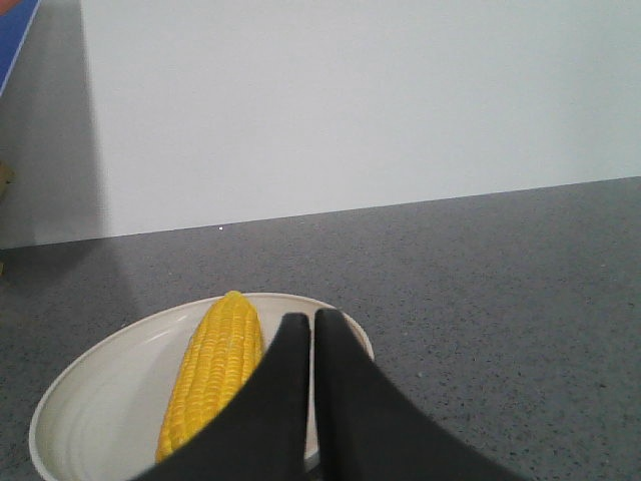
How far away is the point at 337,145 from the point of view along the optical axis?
64.8 centimetres

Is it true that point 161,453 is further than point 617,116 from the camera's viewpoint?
No

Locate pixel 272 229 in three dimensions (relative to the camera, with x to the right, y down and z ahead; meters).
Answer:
(-0.045, 0.017, 0.604)

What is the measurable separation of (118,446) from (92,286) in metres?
0.27

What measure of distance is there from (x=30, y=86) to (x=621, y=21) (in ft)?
2.39

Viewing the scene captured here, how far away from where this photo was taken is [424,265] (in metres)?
0.46

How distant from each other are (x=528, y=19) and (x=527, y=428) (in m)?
0.51

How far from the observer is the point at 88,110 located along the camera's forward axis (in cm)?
63.5

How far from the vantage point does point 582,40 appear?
2.001 ft

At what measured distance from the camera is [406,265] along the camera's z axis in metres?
0.47

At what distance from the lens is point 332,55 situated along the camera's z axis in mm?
615

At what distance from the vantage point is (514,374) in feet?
0.98

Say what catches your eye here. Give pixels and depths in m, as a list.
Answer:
- round cream-white plate [91,402]: 0.297 m

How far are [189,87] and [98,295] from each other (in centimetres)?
28.5

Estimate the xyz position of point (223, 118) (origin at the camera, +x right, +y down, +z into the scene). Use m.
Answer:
(-0.110, -0.125, 0.638)

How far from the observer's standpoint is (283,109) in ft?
2.08

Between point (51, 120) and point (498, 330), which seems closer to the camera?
point (498, 330)

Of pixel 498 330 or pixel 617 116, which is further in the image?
pixel 617 116
